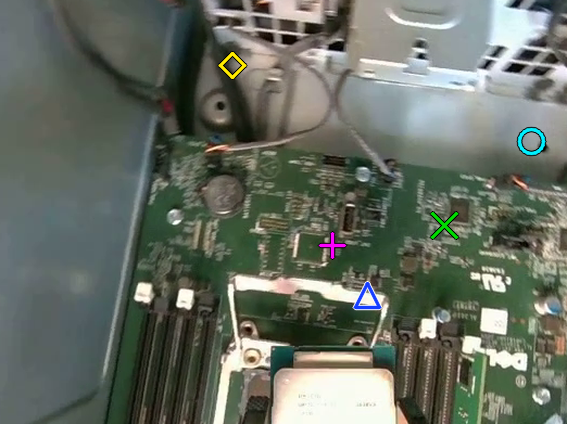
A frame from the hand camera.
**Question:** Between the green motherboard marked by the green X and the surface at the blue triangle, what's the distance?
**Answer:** The distance is about 5.5 cm.

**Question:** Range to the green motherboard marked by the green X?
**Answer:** Somewhere near 21.9 cm.

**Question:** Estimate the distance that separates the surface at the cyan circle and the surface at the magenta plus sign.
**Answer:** Best guess: 13.0 cm.

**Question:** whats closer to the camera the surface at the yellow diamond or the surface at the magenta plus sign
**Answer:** the surface at the magenta plus sign

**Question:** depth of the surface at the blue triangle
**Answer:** Maybe 21.2 cm.

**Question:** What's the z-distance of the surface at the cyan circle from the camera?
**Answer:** The depth is 23.7 cm.

